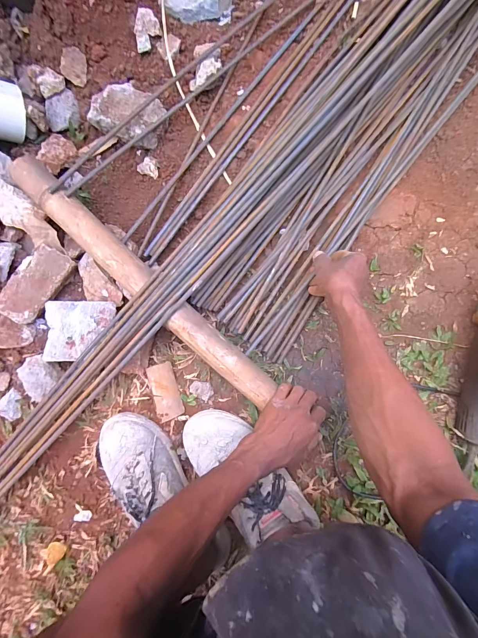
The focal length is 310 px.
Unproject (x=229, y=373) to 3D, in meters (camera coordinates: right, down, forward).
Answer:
(-0.015, 0.083, 0.470)

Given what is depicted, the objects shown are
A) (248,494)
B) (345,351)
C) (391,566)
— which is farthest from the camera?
(248,494)

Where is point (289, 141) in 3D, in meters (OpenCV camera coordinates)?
(0.084, -0.296, 0.519)

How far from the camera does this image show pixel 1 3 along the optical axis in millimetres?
528

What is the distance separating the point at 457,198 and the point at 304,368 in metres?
0.39

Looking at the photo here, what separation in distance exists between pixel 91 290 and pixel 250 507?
422 mm

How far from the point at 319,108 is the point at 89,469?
713 mm

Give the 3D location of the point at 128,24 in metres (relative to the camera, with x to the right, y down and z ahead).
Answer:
(-0.192, -0.508, 0.537)

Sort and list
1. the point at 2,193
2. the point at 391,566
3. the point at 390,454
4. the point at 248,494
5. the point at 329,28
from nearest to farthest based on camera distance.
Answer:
the point at 391,566, the point at 390,454, the point at 248,494, the point at 2,193, the point at 329,28

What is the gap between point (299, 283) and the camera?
513mm

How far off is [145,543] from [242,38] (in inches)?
29.51

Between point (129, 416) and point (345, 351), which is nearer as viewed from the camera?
point (345, 351)

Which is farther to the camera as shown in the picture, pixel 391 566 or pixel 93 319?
pixel 93 319

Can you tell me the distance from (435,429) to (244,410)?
286 mm

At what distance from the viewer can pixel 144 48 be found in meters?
0.53

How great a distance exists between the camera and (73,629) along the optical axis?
0.755ft

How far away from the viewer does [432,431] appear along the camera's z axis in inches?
11.63

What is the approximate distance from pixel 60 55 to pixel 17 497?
2.439 feet

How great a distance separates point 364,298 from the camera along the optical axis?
0.53 m

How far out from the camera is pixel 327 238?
0.51 metres

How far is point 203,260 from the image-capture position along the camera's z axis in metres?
0.47

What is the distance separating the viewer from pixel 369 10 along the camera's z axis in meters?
0.55

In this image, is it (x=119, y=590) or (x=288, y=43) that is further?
(x=288, y=43)
